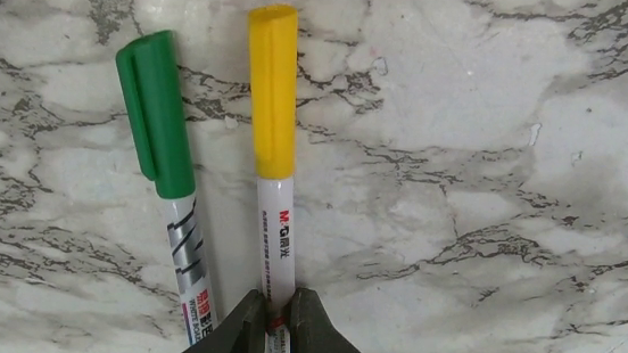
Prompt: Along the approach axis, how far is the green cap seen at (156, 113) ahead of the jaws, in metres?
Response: 0.016 metres

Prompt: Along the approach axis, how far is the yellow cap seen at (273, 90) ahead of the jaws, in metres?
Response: 0.009 metres

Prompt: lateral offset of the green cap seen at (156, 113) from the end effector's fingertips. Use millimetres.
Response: 29 millimetres left

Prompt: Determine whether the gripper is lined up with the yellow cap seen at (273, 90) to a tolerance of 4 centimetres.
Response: no

